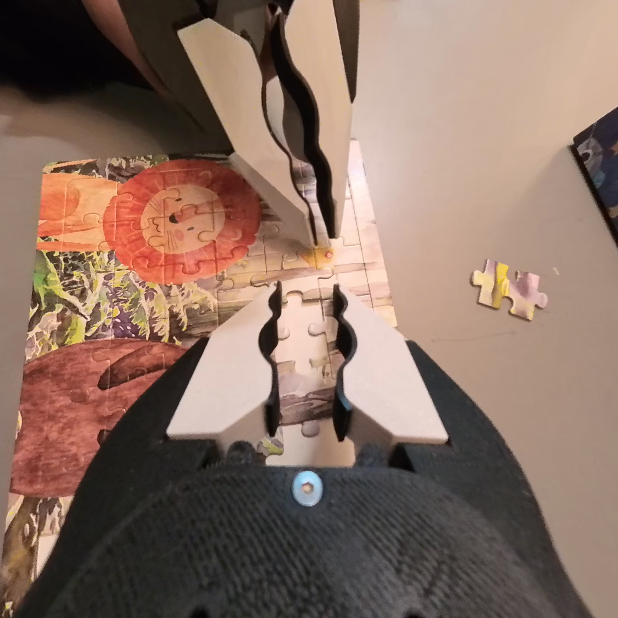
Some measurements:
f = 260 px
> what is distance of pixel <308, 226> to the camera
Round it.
Looks like 6 in.
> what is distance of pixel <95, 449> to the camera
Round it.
Looks like 5 in.
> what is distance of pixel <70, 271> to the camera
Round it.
Looks like 6 in.
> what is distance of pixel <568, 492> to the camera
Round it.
Looks like 6 in.
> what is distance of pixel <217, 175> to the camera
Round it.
Looks like 7 in.
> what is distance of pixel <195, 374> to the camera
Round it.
Looks like 3 in.
